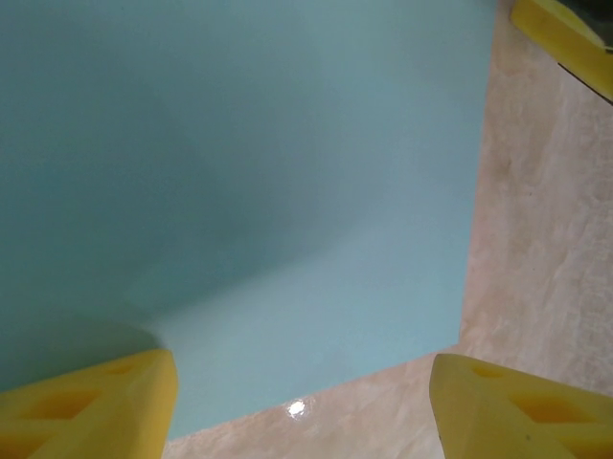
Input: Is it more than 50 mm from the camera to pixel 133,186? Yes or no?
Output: Yes.
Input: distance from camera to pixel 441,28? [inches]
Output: 5.8 in.
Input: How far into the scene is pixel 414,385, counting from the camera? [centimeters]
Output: 16.6 cm.
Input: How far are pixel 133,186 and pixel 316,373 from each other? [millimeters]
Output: 84 mm.
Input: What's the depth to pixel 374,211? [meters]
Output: 0.136 m.
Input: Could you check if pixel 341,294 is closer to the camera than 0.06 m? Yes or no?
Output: No.
